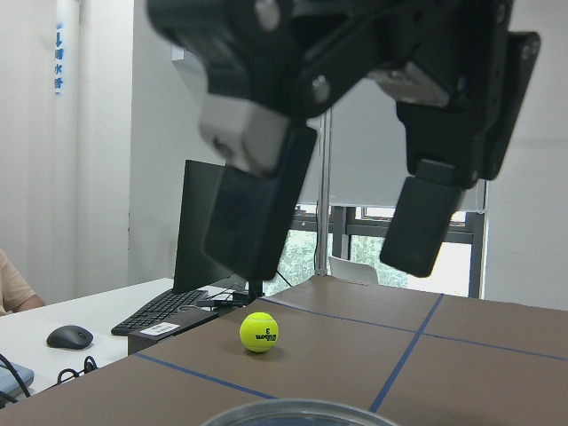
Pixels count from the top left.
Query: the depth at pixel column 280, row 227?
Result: roughly 11.7 cm
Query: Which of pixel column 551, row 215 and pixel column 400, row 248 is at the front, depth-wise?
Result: pixel column 400, row 248
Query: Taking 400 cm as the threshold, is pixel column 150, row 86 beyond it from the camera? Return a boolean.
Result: false
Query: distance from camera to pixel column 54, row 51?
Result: roughly 227.1 cm
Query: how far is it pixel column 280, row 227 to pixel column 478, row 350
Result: roughly 79.7 cm
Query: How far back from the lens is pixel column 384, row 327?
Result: roughly 89.0 cm
